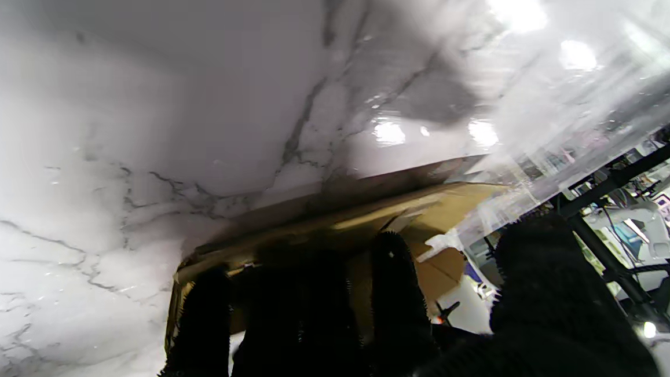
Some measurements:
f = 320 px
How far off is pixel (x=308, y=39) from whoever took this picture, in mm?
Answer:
Approximately 67 mm.
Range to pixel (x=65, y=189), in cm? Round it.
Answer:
Approximately 7 cm.
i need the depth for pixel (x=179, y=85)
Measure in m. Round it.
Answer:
Approximately 0.06 m.
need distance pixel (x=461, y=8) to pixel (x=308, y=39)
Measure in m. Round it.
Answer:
Approximately 0.04 m.
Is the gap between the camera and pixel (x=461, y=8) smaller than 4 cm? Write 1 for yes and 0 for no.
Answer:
0
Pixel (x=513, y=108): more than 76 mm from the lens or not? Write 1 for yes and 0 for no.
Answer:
1
